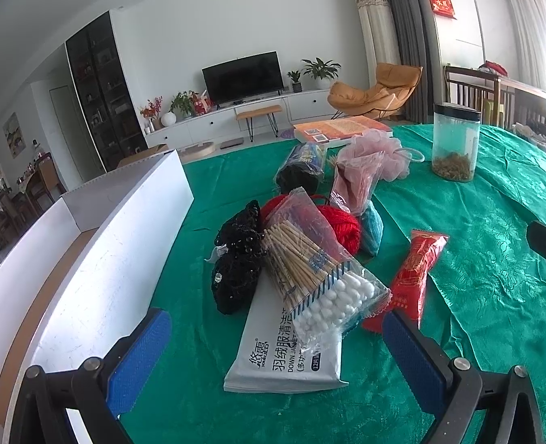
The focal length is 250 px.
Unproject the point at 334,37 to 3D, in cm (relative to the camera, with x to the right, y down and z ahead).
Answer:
(69.6, -214.5, 224.7)

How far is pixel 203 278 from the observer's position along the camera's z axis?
10.31 inches

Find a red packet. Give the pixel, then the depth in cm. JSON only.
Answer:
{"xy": [413, 276], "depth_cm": 17.5}

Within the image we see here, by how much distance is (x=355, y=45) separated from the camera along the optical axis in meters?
2.275

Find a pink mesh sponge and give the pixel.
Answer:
(385,154)

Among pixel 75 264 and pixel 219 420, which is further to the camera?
pixel 75 264

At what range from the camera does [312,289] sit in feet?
0.530

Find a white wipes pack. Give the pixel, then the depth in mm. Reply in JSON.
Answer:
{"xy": [284, 349], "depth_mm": 160}

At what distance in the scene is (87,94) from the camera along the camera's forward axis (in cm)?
232.6

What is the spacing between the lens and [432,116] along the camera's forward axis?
2.069 meters

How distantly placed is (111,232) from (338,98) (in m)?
2.161

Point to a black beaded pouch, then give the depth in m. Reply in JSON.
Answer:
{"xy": [238, 264], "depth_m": 0.198}

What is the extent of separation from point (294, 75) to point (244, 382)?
297.8 cm

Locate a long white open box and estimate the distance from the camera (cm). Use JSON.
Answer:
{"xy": [102, 251], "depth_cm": 18.6}

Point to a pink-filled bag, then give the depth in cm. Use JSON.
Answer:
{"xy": [353, 179], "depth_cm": 24.0}

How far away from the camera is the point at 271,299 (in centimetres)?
19.5

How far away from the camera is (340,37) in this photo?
2240 mm

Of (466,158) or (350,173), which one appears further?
(466,158)

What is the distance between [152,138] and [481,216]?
3184 mm

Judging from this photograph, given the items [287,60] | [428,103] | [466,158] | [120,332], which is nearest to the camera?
[120,332]

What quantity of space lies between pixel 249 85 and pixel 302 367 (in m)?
2.957

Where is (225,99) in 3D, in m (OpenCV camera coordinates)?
(-0.555, -1.441, 2.641)

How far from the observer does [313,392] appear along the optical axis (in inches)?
5.58
